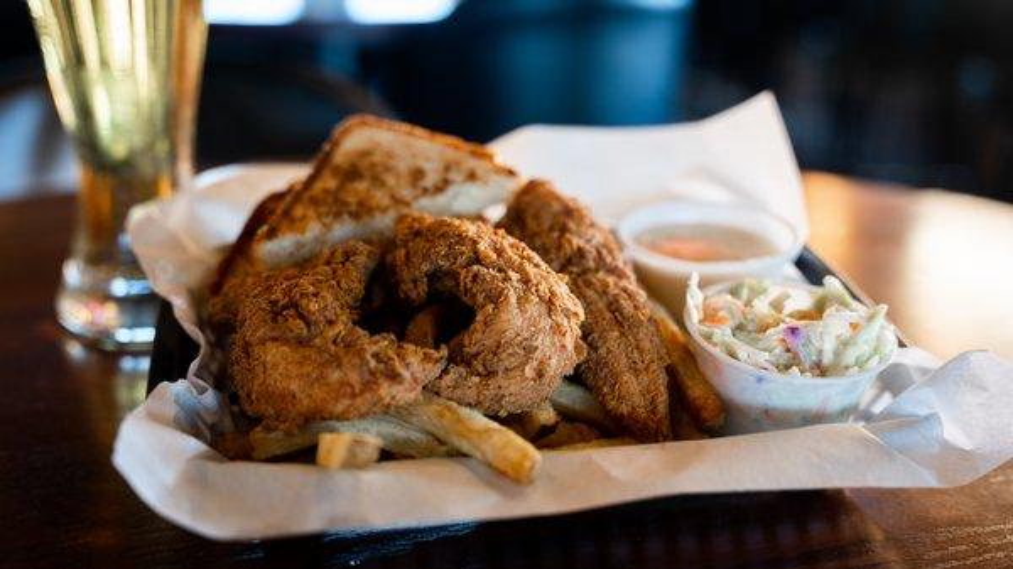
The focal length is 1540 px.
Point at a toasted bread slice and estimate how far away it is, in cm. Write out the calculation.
Pixel: (367, 193)
Edges: (218, 270), (485, 149)
Size in pixels = √((485 - 218)² + (270 - 149)²) = 293 px
True size ≈ 11.0 cm
Depth = focal length · true size / size in pixels = 1540 · 11.0 / 293 = 57.8 cm
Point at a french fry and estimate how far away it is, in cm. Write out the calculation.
Pixel: (370, 426)
Edges: (250, 438), (453, 449)
Size in pixels = √((453 - 250)² + (449 - 438)²) = 203 px
True size ≈ 6.2 cm
Depth = focal length · true size / size in pixels = 1540 · 6.2 / 203 = 47.0 cm
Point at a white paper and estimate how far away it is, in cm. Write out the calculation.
Pixel: (444, 493)
Edges: (127, 419), (1012, 365)
Size in pixels = √((1012 - 127)² + (419 - 365)²) = 887 px
True size ≈ 27.2 cm
Depth = focal length · true size / size in pixels = 1540 · 27.2 / 887 = 47.2 cm
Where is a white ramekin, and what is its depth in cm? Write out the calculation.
Pixel: (775, 389)
Edges: (698, 363), (855, 411)
Size in pixels = √((855 - 698)² + (411 - 363)²) = 164 px
True size ≈ 5.3 cm
Depth = focal length · true size / size in pixels = 1540 · 5.3 / 164 = 49.8 cm
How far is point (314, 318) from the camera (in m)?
0.478
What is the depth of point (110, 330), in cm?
59.0
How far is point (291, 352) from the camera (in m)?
0.471
